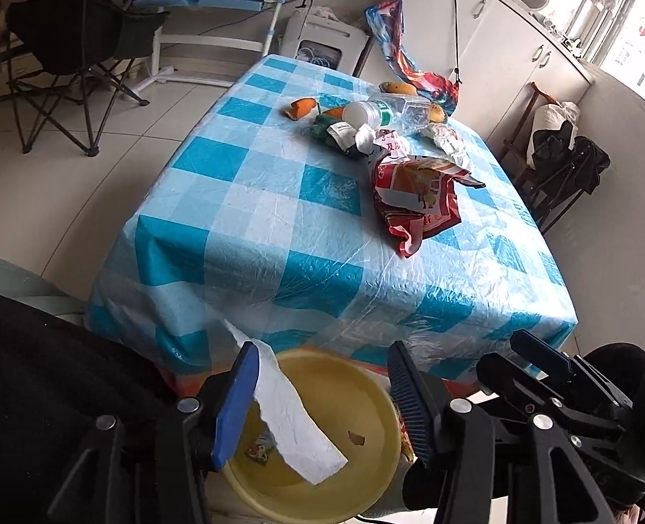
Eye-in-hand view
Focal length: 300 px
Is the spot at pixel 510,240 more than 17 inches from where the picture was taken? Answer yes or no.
No
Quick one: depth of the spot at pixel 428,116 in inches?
15.3
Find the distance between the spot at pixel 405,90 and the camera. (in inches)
19.7
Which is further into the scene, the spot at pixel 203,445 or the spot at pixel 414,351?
spot at pixel 414,351
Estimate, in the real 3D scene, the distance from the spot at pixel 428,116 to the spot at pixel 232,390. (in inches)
17.5
